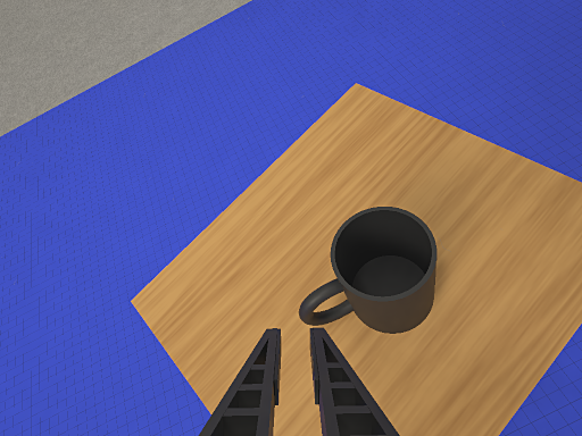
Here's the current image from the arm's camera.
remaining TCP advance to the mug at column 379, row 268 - 17.1 centimeters
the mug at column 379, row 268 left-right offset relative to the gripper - right: 7.2 centimeters
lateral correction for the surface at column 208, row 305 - left
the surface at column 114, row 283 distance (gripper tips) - 31.2 centimeters
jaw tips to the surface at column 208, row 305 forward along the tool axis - 19.7 centimeters
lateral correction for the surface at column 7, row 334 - left: 29.9 centimeters
